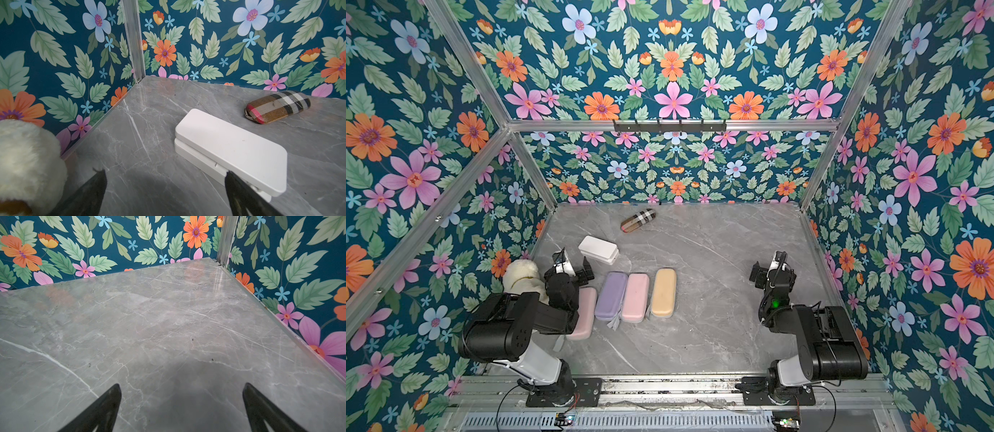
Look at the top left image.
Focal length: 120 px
Input: How far apart sideways are the gripper tips and the smooth white rectangular box located at (230,149), and in what direction? A rough figure will do.
Output: Right 9 cm
Input: Operator question: is the fluffy cream plush toy located at (27,159) on the right of the gripper? Reply YES or NO.
Output: NO
Input: Horizontal alignment with the woven tan plaid roll located at (277,109) requires moving which way, left or right?
Output: Right
Input: Still short of the woven tan plaid roll located at (277,109) after the jaws advance 7 cm straight ahead? Reply YES or NO.
Output: YES
Input: If we only count the gripper's forward direction, how far is the fluffy cream plush toy located at (27,159) from the fingertips? A rough figure will do.
Output: 2 cm
